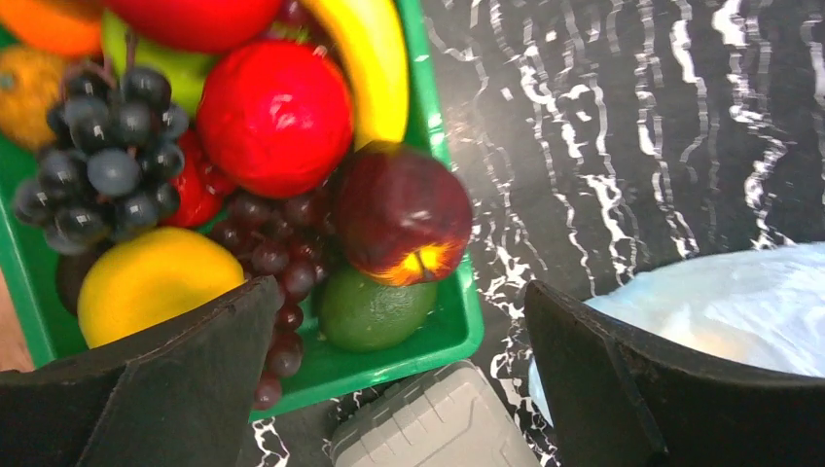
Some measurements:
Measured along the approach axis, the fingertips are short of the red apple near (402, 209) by 5.6 centimeters.
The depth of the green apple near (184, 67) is 21.0 centimeters.
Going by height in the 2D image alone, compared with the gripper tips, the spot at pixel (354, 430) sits lower.
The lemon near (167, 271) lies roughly 11.3 centimeters from the fingertips.
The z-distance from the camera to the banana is 21.3 centimeters.
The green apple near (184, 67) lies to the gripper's left.
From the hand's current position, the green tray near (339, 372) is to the left.
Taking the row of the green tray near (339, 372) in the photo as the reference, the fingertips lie above it.
